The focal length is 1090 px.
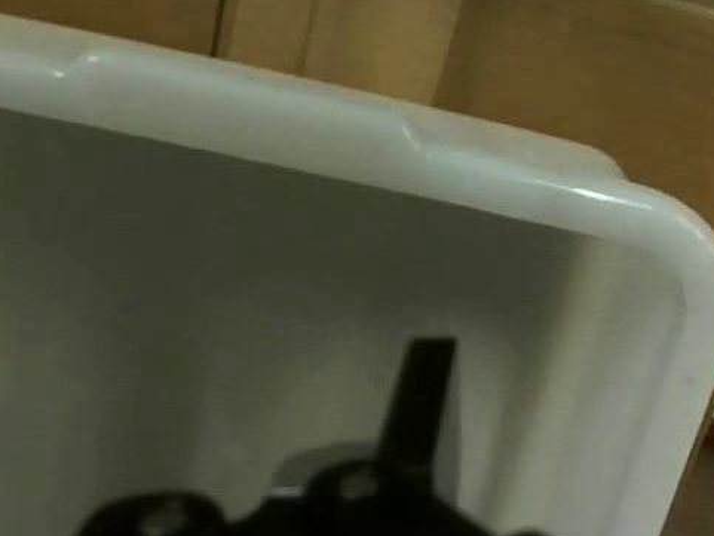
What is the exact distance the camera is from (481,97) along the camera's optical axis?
35.8 cm

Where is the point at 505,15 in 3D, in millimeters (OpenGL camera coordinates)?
(47, 81, -344)

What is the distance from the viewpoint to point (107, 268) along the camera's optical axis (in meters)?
0.400

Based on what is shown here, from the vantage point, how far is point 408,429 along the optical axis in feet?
0.430

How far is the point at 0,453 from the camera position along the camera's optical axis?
1.435ft

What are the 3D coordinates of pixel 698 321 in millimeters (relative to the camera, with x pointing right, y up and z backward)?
(90, -14, -280)

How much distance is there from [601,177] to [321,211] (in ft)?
0.416

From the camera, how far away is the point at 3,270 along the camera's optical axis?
404 mm

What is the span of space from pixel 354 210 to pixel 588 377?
102mm

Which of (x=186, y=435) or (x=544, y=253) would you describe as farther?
(x=186, y=435)

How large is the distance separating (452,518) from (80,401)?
0.334m

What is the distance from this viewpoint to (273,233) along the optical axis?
38.7 cm

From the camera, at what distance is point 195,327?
40.9 centimetres

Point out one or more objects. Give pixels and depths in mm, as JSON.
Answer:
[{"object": "white tub", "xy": [233, 112], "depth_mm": 264}]

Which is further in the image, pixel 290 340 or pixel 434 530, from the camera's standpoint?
pixel 290 340

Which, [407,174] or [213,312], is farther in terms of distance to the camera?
[213,312]

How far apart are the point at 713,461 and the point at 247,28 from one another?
1.693 ft

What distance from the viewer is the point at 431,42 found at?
350mm
